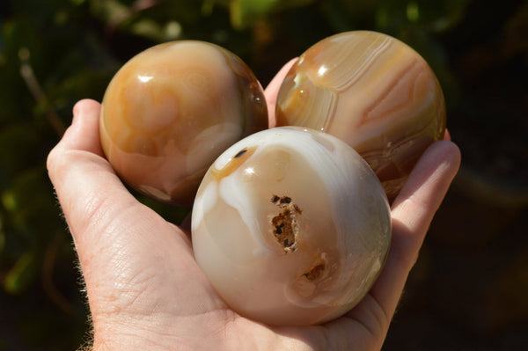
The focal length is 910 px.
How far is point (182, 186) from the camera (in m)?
0.296
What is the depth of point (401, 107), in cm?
28.9
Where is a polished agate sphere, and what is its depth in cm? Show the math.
Pixel: (290, 227)
Edges: (234, 144), (348, 310)
Size in pixels = √((348 - 234)² + (310 - 144)²) = 201 px
Actual size ≈ 5.7 cm
Distance = focal length · actual size / size in pixels = 910 · 5.7 / 201 = 25.8 cm
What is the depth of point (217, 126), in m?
0.288
